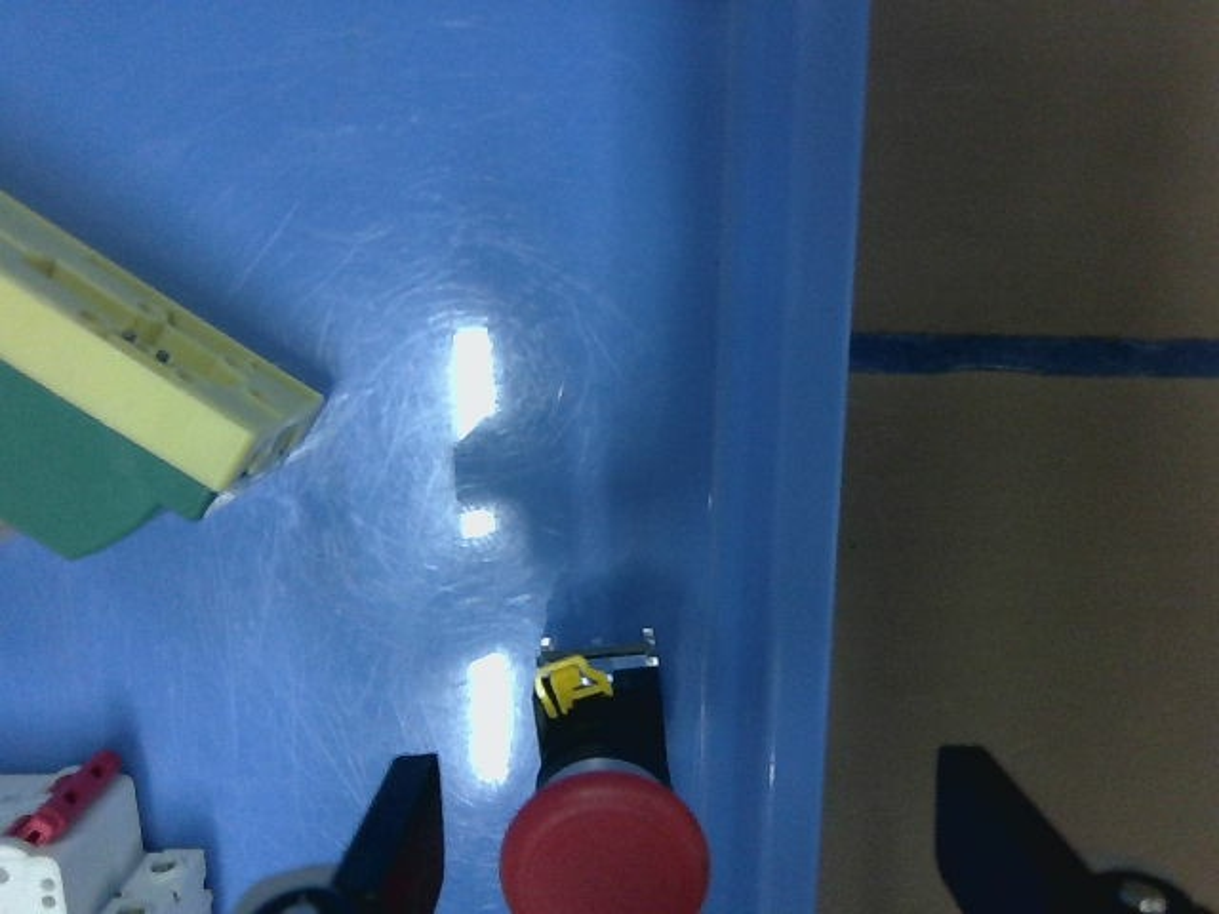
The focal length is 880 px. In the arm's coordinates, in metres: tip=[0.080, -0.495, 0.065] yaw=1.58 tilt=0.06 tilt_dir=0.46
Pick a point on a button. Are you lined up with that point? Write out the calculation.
Button: at (604, 848)
Where the gripper would land: (666, 684)
Gap right in the picture ≈ -0.014 m
Gap up in the picture ≈ -0.011 m
Picture right, in the arm's axes = (cos(yaw), sin(yaw)) = (cos(1.58), sin(1.58)) = (-0.009, 1.000)
Picture up, in the arm's axes = (-sin(yaw), cos(yaw)) = (-1.000, -0.009)
Move = gap right × picture right + gap up × picture up = -0.014 × (-0.009, 1.000) + (-0.011) × (-1.000, -0.009) = (0.011, -0.014) m
Goal = tip + move = (0.080, -0.495) + (0.011, -0.014) = (0.091, -0.509) m
Distance to move = √(0.011² + (-0.014)²) = 0.018 m
Lined up (within 0.02 m)? 0.018 < 0.02, so yes
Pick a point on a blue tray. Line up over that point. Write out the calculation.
Blue tray: at (574, 189)
Where the gripper would land: (666, 684)
Gap right in the picture ≈ -0.017 m
Gap up in the picture ≈ 0.111 m
Picture right, in the arm's axes = (cos(yaw), sin(yaw)) = (cos(1.58), sin(1.58)) = (-0.009, 1.000)
Picture up, in the arm's axes = (-sin(yaw), cos(yaw)) = (-1.000, -0.009)
Move = gap right × picture right + gap up × picture up = -0.017 × (-0.009, 1.000) + 0.111 × (-1.000, -0.009) = (-0.111, -0.018) m
Goal = tip + move = (0.080, -0.495) + (-0.111, -0.018) = (-0.031, -0.513) m
Distance to move = √((-0.111)² + (-0.018)²) = 0.112 m
Already lined up (within 0.02 m)? 0.112 ≥ 0.02, so no
